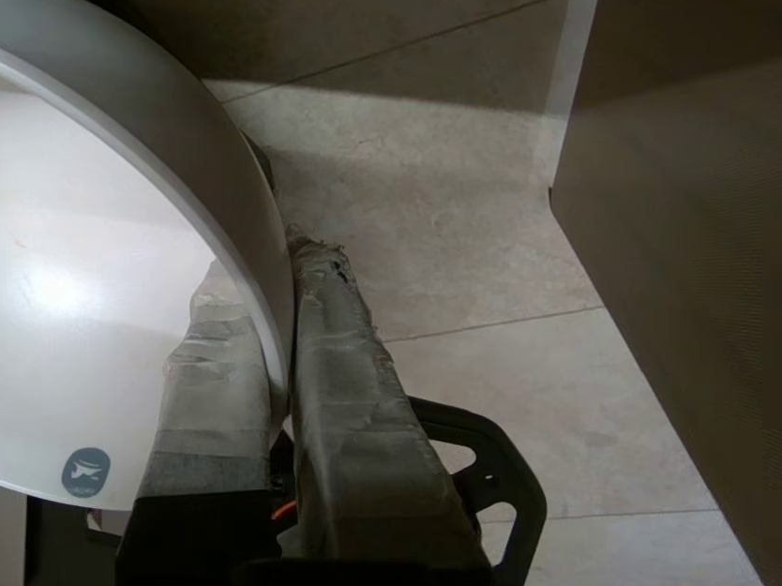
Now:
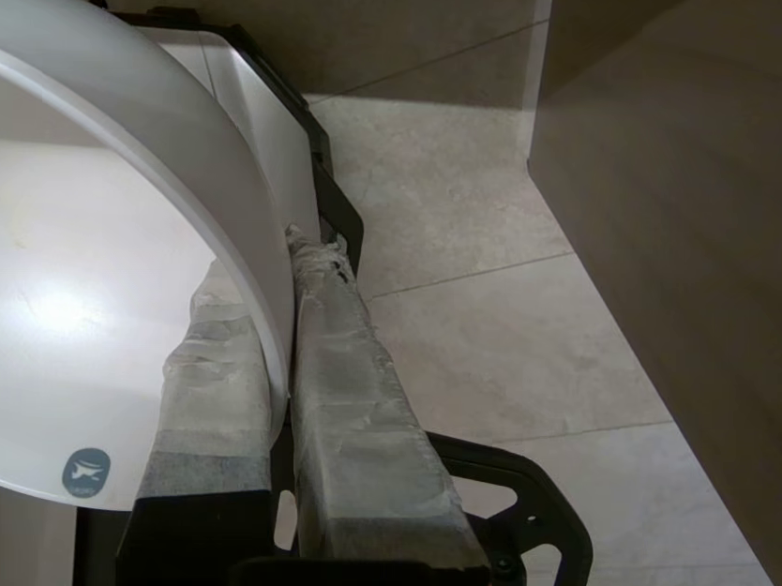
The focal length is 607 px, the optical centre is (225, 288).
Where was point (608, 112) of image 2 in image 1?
[761, 175]
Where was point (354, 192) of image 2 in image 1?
[306, 218]
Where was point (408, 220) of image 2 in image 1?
[378, 258]
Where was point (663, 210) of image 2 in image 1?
out of view
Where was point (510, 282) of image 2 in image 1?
[510, 341]
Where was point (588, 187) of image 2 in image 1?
[693, 295]
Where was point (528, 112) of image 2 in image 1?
[554, 119]
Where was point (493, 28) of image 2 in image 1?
out of view
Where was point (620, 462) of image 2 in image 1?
[629, 550]
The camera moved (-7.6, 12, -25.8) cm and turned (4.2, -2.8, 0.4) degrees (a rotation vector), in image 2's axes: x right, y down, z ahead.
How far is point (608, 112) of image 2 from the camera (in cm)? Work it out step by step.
Same point in image 1: (761, 175)
Lens distortion: small
Without the rotation = (761, 175) rotated by (-4.2, 2.8, -0.4) degrees = (809, 212)
Shift in x = 809 - 608 = 201 px
Pixels from centre = 809 - 225 = 584 px
Depth = (focal length * move right - pixels from centre * move ahead) / shift = (607 * (-7.6) - 584 * (-25.8)) / 201 = (-4613.2 - (-15067.2)) / 201 = 10454 / 201 = 52.0 cm
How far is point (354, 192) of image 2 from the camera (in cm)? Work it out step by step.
Same point in image 1: (306, 218)
Lens distortion: small
Without the rotation = (306, 218) rotated by (-4.2, 2.8, -0.4) degrees = (336, 262)
Shift in y = 262 - 192 = 70 px
Pixels from centre = 262 - 288 = -26 px
Depth = (focal length * move down - pixels from centre * move ahead) / shift = (607 * 12 - (-26) * (-25.8)) / 70 = (7284 - 670.8) / 70 = 6613.2 / 70 = 94.5 cm
